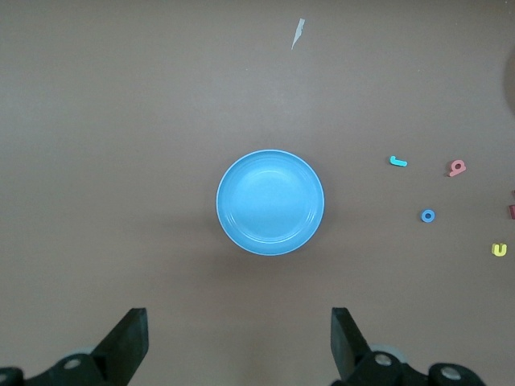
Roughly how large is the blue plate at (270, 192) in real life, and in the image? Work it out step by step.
Physical size ≈ 19.6 cm
Edge pixels: (216, 202), (323, 202)
Apparent size = 323 − 216 = 107 px
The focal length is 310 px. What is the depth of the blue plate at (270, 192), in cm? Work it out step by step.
Distance from the camera = focal length × physical size ÷ apparent size = 310 × 19.6 ÷ 107 = 56.8 cm
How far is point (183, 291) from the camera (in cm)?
62.3
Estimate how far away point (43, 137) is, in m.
0.580
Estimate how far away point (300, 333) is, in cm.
63.3
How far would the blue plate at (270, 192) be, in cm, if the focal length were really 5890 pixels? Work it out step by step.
Distance from the camera = focal length × physical size ÷ apparent size = 5890 × 19.6 ÷ 107 = 1078.9 cm
